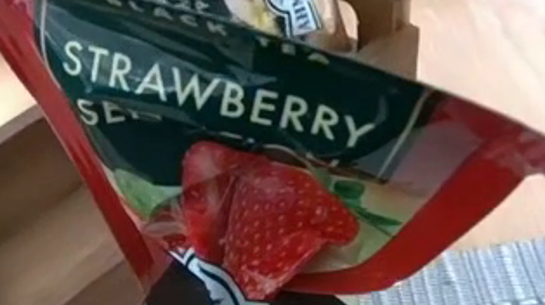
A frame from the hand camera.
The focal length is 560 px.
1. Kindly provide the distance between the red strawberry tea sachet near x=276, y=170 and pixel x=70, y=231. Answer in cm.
14.0 cm
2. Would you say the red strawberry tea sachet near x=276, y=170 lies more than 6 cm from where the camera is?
yes
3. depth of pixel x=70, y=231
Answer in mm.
201 mm
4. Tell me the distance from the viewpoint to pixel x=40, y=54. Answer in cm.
8.1 cm
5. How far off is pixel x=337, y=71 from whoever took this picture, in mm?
82 mm
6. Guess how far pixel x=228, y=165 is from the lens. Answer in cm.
8.8 cm
